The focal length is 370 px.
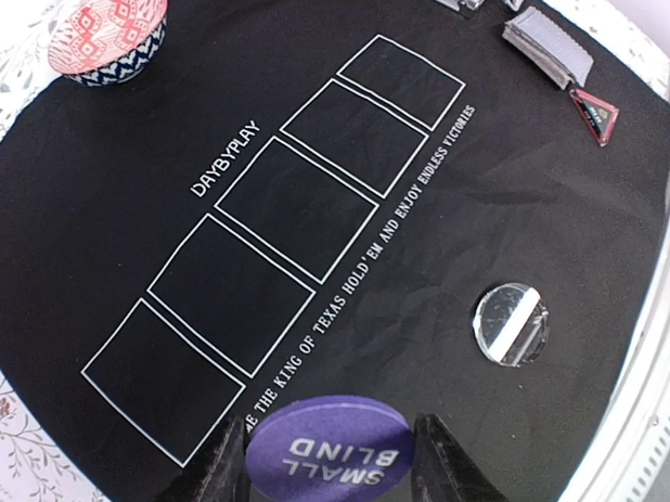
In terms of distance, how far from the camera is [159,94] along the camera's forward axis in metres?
0.276

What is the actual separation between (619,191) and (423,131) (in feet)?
0.699

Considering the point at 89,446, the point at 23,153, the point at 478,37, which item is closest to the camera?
the point at 89,446

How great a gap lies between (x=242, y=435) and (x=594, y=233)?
32.2 centimetres

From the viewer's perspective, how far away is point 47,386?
0.653 ft

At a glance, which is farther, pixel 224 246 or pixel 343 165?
pixel 343 165

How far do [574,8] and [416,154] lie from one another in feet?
1.317

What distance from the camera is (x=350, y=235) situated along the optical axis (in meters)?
0.255

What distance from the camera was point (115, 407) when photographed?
0.677ft

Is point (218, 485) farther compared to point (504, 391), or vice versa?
point (504, 391)

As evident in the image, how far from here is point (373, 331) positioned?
23.9cm

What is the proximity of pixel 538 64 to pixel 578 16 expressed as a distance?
0.643 feet

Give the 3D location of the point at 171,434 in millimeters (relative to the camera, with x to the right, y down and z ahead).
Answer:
(-107, 121, 207)

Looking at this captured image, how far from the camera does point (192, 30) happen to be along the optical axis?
298 mm

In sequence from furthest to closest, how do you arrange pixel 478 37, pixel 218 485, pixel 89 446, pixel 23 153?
pixel 478 37
pixel 23 153
pixel 89 446
pixel 218 485

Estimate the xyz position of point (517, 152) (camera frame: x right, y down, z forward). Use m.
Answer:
(0.158, -0.085, 0.286)

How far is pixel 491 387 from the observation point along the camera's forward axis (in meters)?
0.233

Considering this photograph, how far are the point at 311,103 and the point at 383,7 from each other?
15.5 cm

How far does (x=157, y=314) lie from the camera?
22.9cm

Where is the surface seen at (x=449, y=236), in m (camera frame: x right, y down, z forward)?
(0.083, -0.010, 0.260)

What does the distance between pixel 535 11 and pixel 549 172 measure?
0.674ft

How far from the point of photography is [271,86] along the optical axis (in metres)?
0.285
